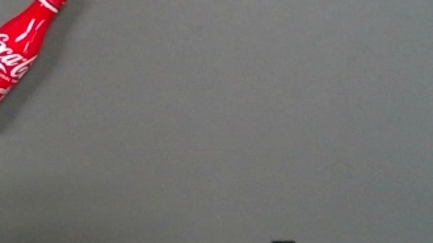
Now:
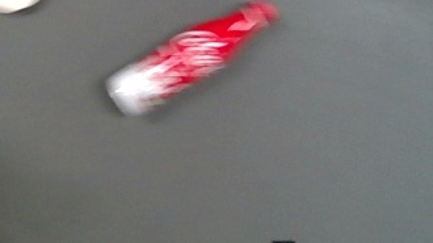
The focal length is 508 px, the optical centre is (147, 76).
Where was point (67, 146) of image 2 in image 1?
out of view
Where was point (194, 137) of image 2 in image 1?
[43, 134]
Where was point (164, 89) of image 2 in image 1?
out of view
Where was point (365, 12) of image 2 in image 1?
out of view
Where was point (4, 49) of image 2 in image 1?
out of view
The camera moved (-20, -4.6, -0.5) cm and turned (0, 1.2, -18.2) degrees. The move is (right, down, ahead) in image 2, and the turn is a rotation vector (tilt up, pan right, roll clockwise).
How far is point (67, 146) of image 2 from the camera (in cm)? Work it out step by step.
Match in image 1: out of view, so can't triangulate
Estimated depth ~ 59.3 cm
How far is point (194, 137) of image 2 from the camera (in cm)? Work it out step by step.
Match in image 1: (43, 134)
Lens distortion: small
With the camera's turn undone = (43, 134) rotated by (0, -1.2, 18.2) degrees = (19, 97)
Shift in x = 19 - 194 = -175 px
Pixels from centre = 19 - 147 = -128 px
Depth = (focal length * move right - pixels from centre * move ahead) / shift = (508 * (-20) - (-128) * (-0.5)) / (-175) = (-10160 - 64) / (-175) = -10224 / (-175) = 58.4 cm
